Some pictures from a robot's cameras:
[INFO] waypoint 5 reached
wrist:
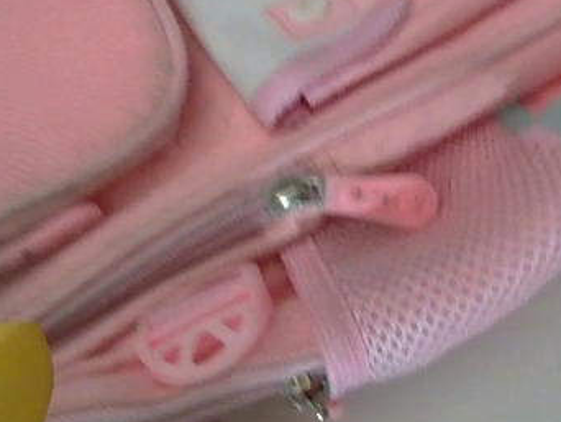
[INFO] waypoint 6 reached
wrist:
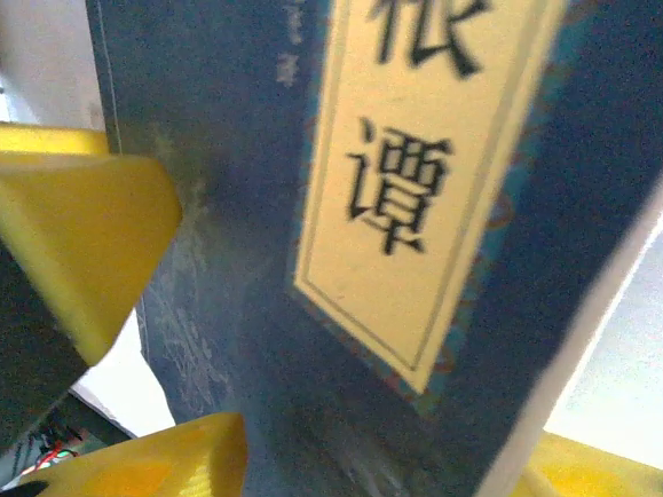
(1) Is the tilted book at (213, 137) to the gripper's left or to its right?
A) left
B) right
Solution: A) left
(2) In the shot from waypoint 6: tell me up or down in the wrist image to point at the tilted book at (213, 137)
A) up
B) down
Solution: A) up
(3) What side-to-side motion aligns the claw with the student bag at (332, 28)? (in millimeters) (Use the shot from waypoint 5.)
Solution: left by 11 mm
